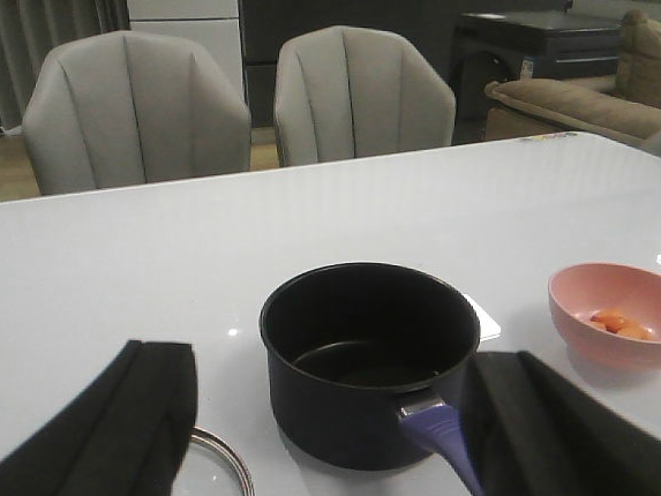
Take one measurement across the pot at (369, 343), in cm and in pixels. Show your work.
Physical size: about 17.3 cm
Edge pixels: (368, 263), (371, 469)
Size in the image = sqrt((371 - 368)^2 + (469 - 263)^2) = 206 px
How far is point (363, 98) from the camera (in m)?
1.469
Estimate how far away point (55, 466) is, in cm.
7.5
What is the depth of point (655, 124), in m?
1.480
